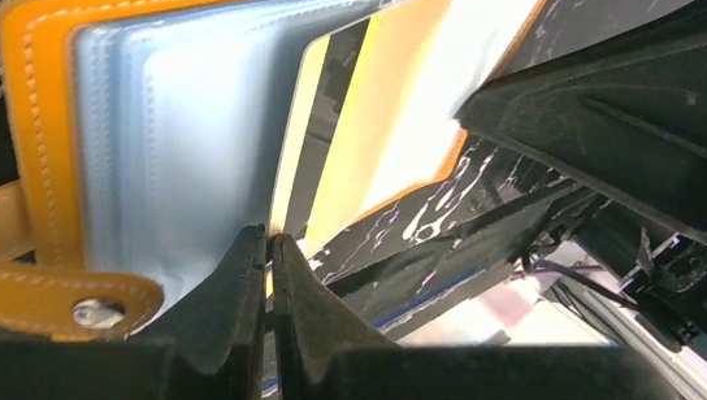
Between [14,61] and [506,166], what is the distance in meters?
0.253

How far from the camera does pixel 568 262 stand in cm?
55.3

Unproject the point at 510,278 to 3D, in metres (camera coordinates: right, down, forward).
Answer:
(0.146, 0.074, 0.563)

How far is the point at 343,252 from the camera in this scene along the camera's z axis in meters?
0.240

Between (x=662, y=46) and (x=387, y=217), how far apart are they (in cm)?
11.6

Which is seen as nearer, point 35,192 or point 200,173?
point 35,192

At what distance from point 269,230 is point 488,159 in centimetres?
15.1

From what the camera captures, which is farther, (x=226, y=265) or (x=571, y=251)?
(x=571, y=251)

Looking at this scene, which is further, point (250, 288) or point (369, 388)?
point (250, 288)

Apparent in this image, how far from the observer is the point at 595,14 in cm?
22.9

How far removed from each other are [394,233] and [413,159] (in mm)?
65

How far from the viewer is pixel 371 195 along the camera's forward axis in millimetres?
199

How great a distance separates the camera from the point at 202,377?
41mm

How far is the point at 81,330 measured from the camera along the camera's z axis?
3.88 inches

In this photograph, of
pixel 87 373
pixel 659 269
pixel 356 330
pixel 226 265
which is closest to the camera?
pixel 87 373

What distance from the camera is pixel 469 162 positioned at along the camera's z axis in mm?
259

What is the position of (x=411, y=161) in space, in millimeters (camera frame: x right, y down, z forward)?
(20, -14, 205)

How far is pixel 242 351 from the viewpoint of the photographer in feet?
0.236

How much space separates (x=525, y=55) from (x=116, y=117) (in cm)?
16.0

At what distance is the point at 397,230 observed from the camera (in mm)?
263

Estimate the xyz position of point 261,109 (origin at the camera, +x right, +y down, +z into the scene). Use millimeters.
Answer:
(-21, -20, 124)

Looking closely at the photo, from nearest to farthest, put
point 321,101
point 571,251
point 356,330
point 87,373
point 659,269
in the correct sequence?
point 87,373, point 356,330, point 321,101, point 659,269, point 571,251

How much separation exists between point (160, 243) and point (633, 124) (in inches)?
5.74
